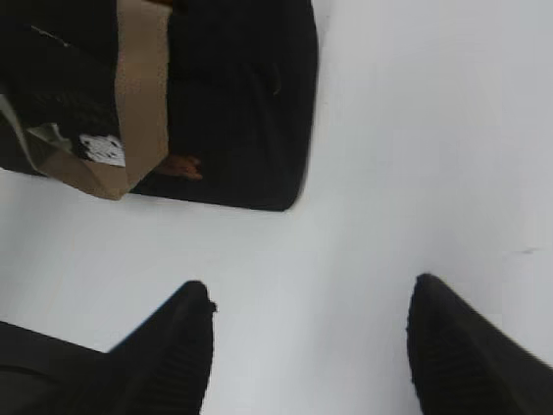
teleop check: sideways distance from claw to the bag at (246, 109) (centimetres)? Count right as positive. -3.4
Given the gripper's current pointing direction, how far ahead of the fingertips is the bag at (246, 109) (centimetres)? 18.0
